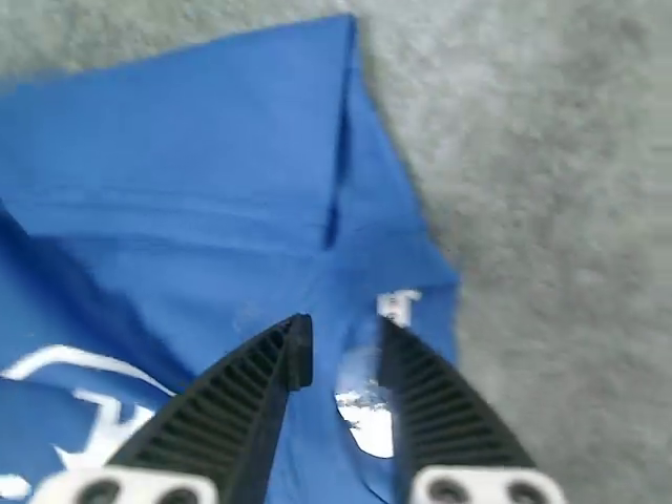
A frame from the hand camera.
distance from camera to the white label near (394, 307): 0.155 metres
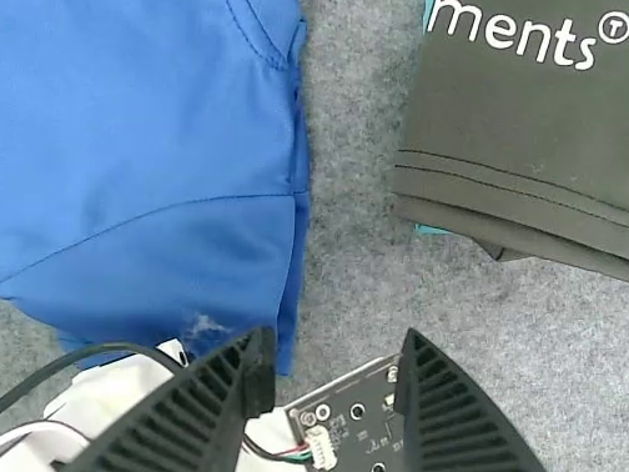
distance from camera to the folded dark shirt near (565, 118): 0.219 metres
